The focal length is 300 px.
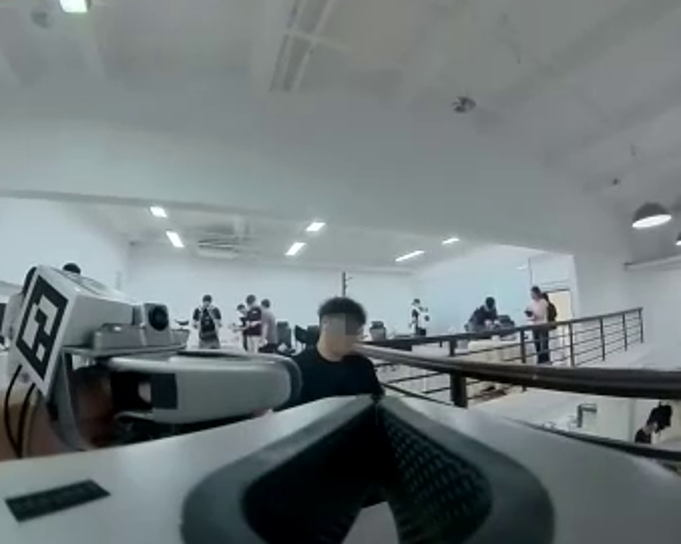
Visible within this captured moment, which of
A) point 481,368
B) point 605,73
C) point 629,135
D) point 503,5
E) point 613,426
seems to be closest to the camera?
point 481,368

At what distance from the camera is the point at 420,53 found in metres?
2.341

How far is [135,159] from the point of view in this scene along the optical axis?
7.831ft

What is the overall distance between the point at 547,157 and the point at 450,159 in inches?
74.59

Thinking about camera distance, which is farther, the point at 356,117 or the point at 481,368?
the point at 356,117

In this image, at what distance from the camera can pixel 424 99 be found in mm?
2986

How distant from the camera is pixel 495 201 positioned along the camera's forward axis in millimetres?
3483

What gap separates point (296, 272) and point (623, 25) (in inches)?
247.02

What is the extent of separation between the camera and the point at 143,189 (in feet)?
7.889

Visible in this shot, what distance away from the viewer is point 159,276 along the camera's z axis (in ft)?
18.937

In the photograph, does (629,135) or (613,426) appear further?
(613,426)

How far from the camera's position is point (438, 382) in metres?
3.180

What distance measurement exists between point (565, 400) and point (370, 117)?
170.68 inches

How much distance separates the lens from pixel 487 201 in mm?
3447

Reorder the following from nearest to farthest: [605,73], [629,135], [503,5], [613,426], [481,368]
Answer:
1. [481,368]
2. [503,5]
3. [605,73]
4. [629,135]
5. [613,426]

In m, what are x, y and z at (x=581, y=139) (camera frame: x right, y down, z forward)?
(3.342, -1.846, 3.195)

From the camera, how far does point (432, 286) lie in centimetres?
603.4

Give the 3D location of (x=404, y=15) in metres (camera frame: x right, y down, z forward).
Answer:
(0.470, -2.102, 1.943)

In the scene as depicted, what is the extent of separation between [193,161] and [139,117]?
2.376 feet

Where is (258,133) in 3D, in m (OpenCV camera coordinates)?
(-0.805, -1.299, 2.683)

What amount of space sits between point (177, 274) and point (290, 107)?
4.481m

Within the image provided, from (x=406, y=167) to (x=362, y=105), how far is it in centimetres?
83.7
